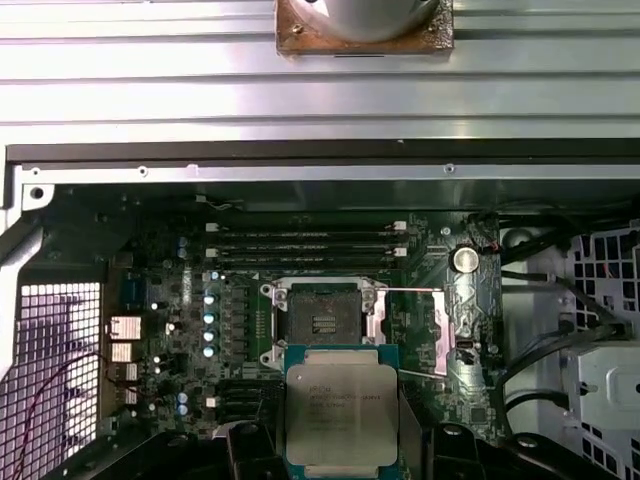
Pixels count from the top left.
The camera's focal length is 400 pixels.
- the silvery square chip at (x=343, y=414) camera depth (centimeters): 15.1
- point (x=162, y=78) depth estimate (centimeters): 35.6
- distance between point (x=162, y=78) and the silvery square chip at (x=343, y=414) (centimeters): 33.3
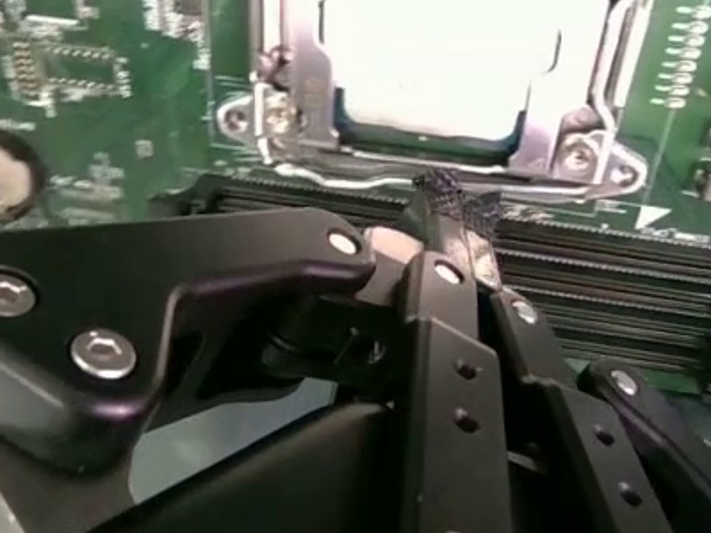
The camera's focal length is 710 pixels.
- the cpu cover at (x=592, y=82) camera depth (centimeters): 14.9
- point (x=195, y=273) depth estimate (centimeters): 9.0
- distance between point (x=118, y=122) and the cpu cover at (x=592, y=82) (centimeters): 11.6
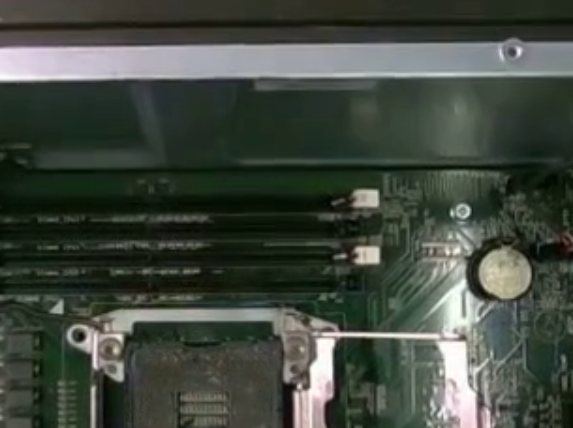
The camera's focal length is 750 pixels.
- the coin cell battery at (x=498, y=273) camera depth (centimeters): 29.1
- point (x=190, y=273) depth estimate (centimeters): 28.1
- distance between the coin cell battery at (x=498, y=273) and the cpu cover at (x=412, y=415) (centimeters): 6.2
